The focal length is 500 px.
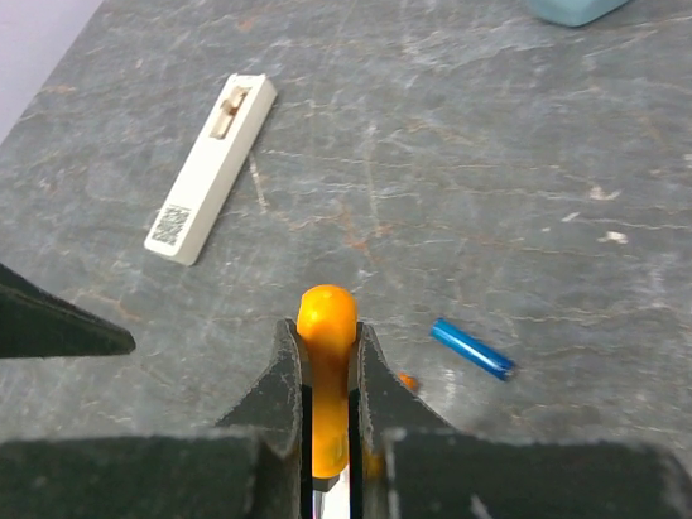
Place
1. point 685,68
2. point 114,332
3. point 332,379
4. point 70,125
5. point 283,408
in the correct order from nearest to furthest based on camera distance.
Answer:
point 283,408 < point 332,379 < point 114,332 < point 685,68 < point 70,125

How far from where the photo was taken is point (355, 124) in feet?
1.091

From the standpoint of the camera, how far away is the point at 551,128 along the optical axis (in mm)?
272

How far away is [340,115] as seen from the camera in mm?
341

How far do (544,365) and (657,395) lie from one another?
45 mm

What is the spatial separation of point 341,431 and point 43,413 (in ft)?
0.995

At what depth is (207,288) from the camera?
0.330m

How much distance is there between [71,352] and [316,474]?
0.127 metres

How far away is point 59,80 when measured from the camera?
1.784 ft

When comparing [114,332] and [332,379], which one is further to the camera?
[114,332]

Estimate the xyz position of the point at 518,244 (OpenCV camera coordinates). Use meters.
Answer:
(0.088, -0.008, 0.253)

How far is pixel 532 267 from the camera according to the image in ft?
0.807

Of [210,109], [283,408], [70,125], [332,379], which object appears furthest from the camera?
[70,125]

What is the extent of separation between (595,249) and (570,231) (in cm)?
1.5

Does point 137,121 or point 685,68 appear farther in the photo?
point 137,121

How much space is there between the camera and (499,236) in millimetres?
259

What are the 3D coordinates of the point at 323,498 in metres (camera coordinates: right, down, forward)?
(-0.010, 0.111, 0.226)

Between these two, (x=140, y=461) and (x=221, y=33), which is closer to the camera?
(x=140, y=461)

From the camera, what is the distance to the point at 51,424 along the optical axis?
0.341 meters

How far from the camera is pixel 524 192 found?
0.864 feet

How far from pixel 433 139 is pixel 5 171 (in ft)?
1.521

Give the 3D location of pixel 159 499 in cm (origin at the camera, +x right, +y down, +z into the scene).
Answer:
(-1.2, 1.5, 3.1)

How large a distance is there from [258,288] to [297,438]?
0.240 m
